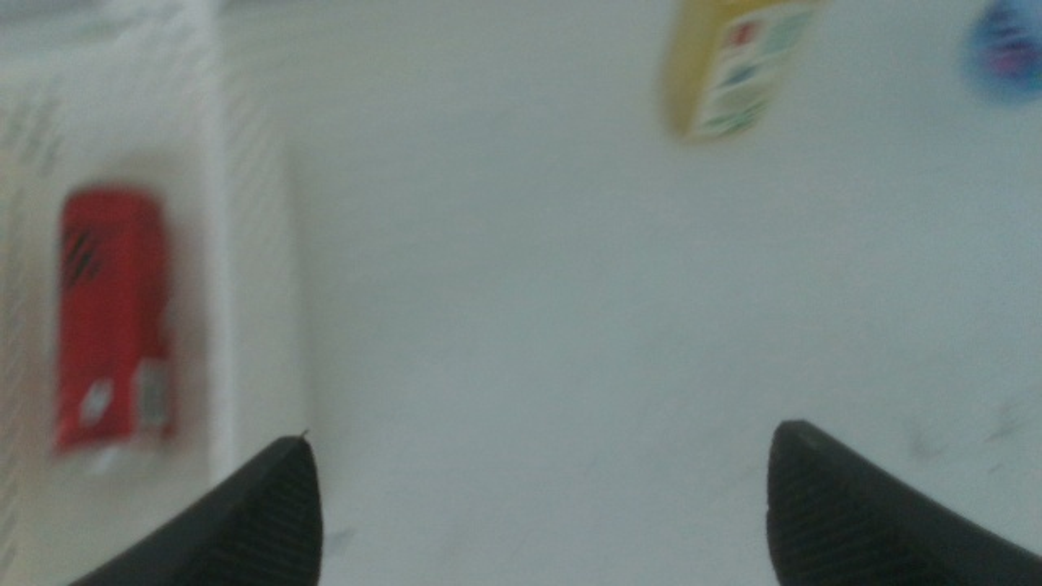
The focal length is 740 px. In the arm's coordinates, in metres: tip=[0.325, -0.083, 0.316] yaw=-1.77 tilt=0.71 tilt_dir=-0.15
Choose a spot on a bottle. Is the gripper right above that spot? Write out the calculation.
Bottle: pixel (739, 34)
Going straight down, the gripper lands at: (564, 525)
Gap right in the picture: about 0.096 m
Gap up in the picture: about 0.219 m
Picture right, in the arm's axes = (cos(yaw), sin(yaw)) = (cos(-1.77), sin(-1.77)) = (-0.198, -0.980)
Picture up, in the arm's axes = (-sin(yaw), cos(yaw)) = (0.980, -0.198)
Move = gap right * picture right + gap up * picture up = 0.096 * (-0.198, -0.980) + 0.219 * (0.980, -0.198) = (0.196, -0.137) m
Target = tip + move = (0.325, -0.083) + (0.196, -0.137) = (0.521, -0.220) m
Distance to move = sqrt(0.196^2 + (-0.137)^2) = 0.239 m
Lined up (within 0.02 m)? 0.239 >= 0.02, so no
